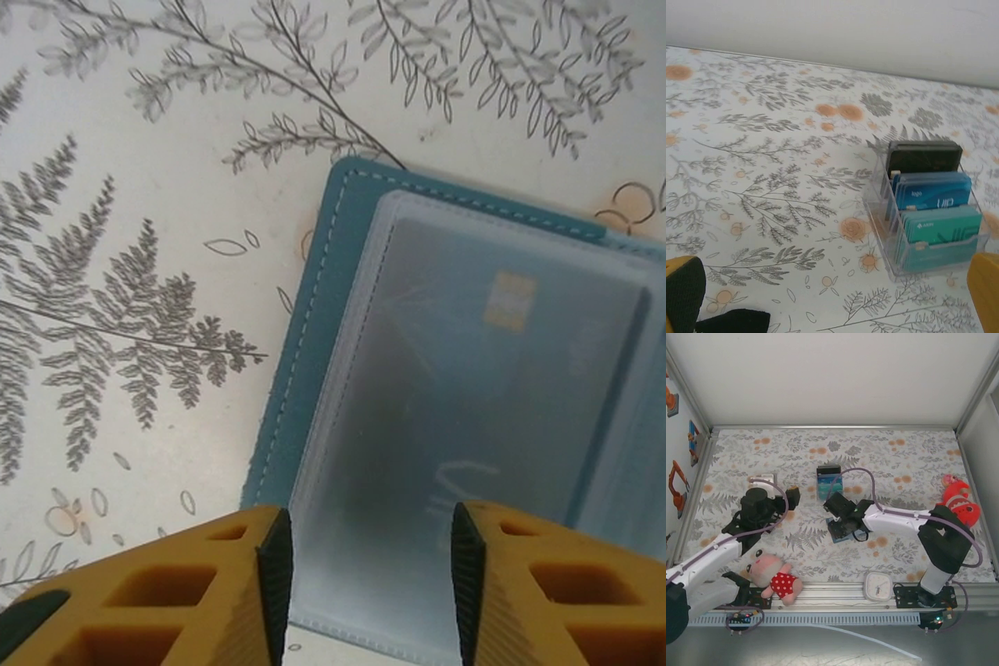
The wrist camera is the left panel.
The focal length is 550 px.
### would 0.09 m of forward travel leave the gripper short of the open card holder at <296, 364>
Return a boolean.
False

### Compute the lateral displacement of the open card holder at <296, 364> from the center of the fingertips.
Left: 1.6 cm

